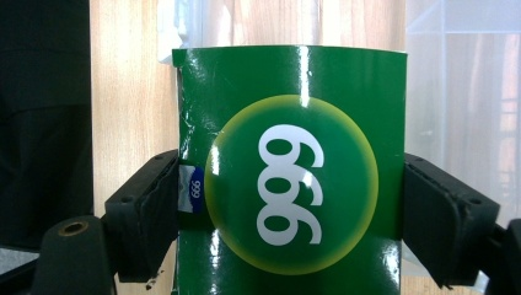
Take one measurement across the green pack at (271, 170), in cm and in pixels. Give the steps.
True size ≈ 6.9 cm
Opposite edges: (181, 170), (402, 170)
Apparent size = 402 - 181 = 221 px
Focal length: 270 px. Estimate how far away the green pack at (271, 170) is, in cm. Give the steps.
Distance = focal length × true size / apparent size = 270 × 6.9 / 221 = 8.4 cm
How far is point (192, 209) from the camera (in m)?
0.085
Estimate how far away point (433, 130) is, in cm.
23.6
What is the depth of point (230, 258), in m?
0.083
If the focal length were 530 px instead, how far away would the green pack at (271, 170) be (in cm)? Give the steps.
Distance = focal length × true size / apparent size = 530 × 6.9 / 221 = 16.5 cm
